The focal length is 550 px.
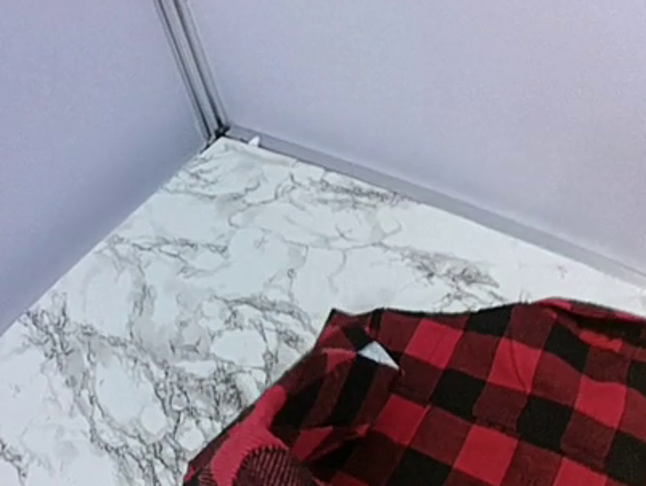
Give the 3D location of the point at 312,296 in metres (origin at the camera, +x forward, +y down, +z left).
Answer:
(0.529, 0.052, 0.010)

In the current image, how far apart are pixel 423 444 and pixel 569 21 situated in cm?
34.7

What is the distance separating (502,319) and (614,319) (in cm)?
10.1

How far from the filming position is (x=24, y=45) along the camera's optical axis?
53.9 cm

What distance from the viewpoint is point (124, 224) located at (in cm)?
66.2

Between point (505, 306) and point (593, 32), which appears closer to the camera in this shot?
point (593, 32)

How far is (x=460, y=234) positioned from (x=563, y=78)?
194 mm

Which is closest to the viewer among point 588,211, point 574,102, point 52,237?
point 574,102

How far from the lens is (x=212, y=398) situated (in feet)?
1.529

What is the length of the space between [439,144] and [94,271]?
415 mm

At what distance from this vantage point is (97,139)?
0.663 m

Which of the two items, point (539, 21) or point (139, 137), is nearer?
point (539, 21)

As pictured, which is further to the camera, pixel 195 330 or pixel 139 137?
pixel 139 137

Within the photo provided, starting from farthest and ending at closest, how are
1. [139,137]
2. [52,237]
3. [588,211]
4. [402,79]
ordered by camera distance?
[139,137] > [52,237] > [402,79] > [588,211]

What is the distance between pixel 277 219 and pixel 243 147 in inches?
6.39

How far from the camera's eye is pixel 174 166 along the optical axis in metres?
0.784

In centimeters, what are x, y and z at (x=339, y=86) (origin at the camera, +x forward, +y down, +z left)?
(60.1, -17.4, -2.0)

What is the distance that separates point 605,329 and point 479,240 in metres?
0.158

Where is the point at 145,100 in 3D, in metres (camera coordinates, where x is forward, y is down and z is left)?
(0.707, -0.195, 0.237)

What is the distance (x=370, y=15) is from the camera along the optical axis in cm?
51.0

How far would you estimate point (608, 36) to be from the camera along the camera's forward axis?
371mm

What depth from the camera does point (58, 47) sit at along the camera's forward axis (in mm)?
575

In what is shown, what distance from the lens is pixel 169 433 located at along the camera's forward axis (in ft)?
1.461
